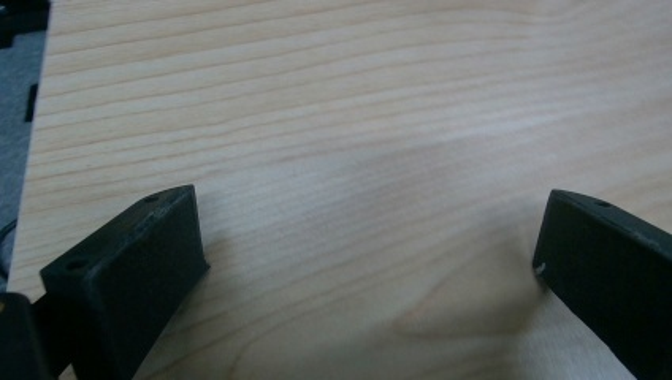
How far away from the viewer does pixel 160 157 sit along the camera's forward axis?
11.1 centimetres

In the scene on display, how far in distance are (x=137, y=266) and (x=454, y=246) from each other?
0.080 meters

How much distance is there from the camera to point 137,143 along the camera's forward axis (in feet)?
0.369

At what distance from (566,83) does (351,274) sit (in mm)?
107

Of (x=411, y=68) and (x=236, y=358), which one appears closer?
(x=236, y=358)

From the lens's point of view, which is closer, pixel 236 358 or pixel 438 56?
pixel 236 358

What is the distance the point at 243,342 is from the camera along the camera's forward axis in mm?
89

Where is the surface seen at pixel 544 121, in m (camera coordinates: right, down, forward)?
(0.072, -0.024, 0.119)

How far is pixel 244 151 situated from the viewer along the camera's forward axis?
4.42 inches

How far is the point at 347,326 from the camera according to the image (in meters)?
0.091

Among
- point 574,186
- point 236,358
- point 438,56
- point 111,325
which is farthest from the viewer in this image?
point 438,56

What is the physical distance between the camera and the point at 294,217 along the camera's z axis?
0.338 feet

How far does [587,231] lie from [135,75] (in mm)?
145

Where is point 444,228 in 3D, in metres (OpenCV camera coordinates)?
(0.032, 0.011, 0.102)

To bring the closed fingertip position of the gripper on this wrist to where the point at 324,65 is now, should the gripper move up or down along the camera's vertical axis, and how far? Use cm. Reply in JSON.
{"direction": "up", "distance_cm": 5.4}

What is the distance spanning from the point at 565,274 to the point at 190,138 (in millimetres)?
113

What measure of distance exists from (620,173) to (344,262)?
94mm

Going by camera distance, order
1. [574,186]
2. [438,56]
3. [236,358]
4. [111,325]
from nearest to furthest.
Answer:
[111,325] < [236,358] < [574,186] < [438,56]

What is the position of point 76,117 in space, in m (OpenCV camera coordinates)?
(-0.088, -0.025, 0.116)

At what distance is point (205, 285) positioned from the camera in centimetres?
9.4

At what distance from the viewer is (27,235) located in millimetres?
99

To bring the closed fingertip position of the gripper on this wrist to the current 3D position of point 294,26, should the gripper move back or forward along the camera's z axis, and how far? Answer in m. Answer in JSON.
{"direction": "forward", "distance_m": 0.023}

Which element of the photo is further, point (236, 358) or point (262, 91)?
point (262, 91)

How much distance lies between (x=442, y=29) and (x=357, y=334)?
11.8 centimetres

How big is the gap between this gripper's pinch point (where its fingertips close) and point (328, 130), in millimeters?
30

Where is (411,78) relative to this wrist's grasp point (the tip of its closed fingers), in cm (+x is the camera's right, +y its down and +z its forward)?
(1.8, -4.9, 1.3)

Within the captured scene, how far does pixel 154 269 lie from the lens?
0.066 m
